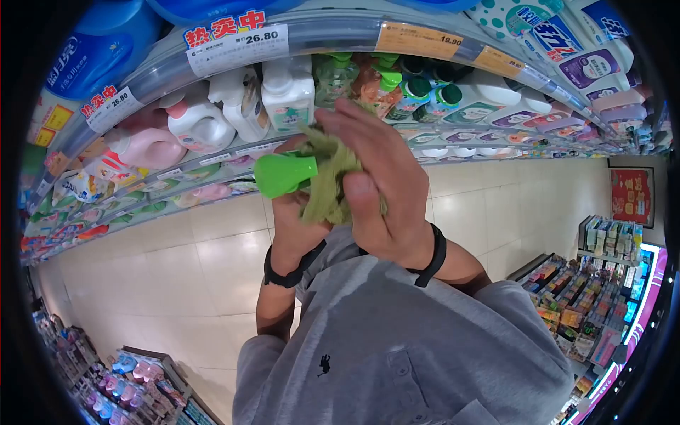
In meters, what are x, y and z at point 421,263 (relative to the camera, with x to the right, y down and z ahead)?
(0.074, 0.049, 0.214)

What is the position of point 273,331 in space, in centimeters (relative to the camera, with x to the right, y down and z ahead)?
(-13.4, 20.3, 32.6)

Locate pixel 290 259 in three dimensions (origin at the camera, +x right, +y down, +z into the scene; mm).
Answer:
(-71, 52, 249)

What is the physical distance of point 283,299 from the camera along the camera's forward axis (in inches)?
11.90

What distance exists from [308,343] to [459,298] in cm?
20.8

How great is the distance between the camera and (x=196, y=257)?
52.07 inches

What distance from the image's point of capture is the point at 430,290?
0.289m

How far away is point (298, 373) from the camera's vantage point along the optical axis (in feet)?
0.655

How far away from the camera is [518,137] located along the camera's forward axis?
95.0 cm

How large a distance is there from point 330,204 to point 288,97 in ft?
0.883

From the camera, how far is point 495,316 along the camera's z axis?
8.21 inches

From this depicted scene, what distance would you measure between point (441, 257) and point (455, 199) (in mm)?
1656

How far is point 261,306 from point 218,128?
0.365 metres

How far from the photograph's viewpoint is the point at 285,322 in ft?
1.083

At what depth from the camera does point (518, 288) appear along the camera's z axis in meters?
0.253

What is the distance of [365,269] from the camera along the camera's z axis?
0.353 metres
